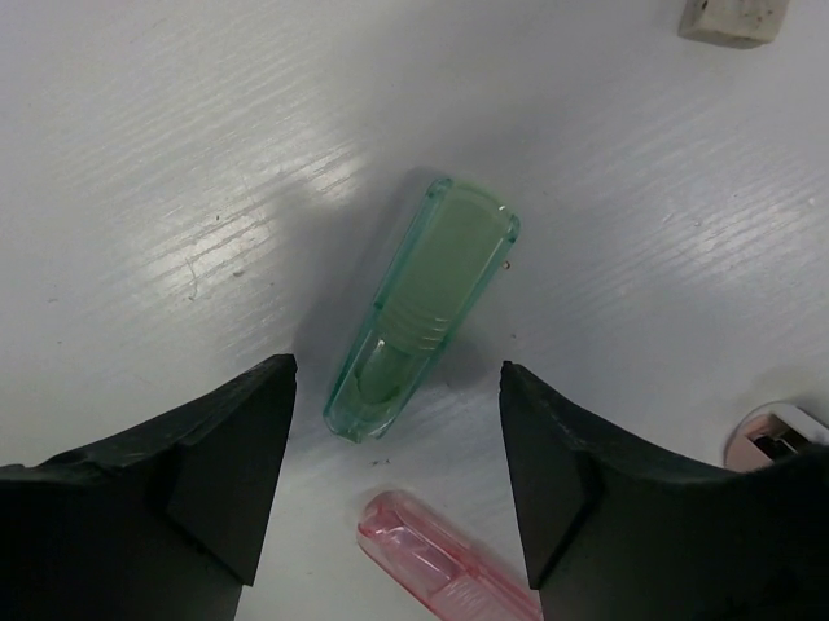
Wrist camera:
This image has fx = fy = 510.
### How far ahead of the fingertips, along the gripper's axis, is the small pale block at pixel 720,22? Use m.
0.053 m ahead.

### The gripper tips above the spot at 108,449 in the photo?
Yes.

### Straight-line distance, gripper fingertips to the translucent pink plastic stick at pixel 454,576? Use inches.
Roughly 3.2 in.

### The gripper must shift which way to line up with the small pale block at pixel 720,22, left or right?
Right!

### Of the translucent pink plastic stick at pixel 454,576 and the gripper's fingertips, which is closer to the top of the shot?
The gripper's fingertips are closer to the top edge than the translucent pink plastic stick at pixel 454,576.

